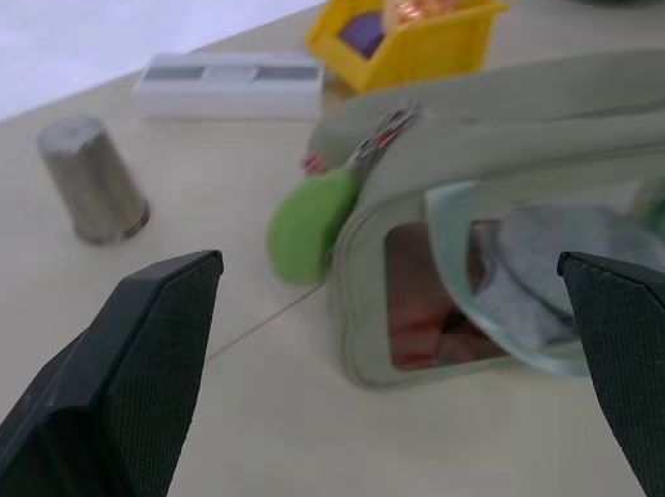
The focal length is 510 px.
Give a pixel on a lime blob, and its distance along the optical axis in meters.
Answer: (310, 225), 0.224 m
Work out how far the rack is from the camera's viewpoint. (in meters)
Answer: not in view
How far from the camera would you say pixel (106, 177) is in meters?
Answer: 0.386 m
